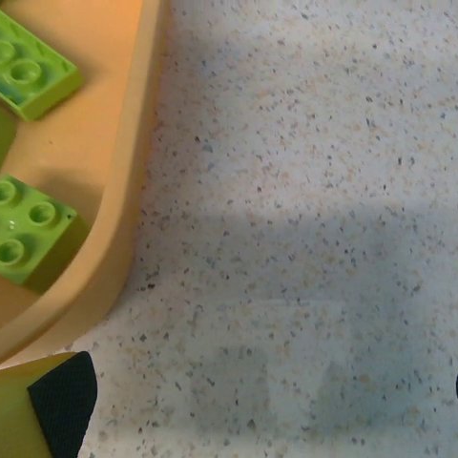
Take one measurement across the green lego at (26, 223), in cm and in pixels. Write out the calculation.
True size ≈ 3.2 cm
Edges: (0, 275), (42, 193)
Size in the image = sqrt((42 - 0)^2 + (275 - 193)^2) = 92 px
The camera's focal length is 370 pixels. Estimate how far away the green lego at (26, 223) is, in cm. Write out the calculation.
Distance from the camera = focal length * true size / size in the image = 370 * 3.2 / 92 = 12.9 cm
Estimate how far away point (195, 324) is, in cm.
14.6
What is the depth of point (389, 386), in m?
0.14
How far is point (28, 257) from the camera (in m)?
0.12
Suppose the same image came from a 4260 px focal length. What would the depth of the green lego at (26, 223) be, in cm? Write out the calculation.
Distance from the camera = focal length * true size / size in the image = 4260 * 3.2 / 92 = 148.2 cm
